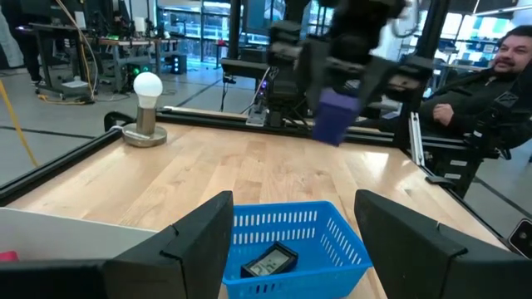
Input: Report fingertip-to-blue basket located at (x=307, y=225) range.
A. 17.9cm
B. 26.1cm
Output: B
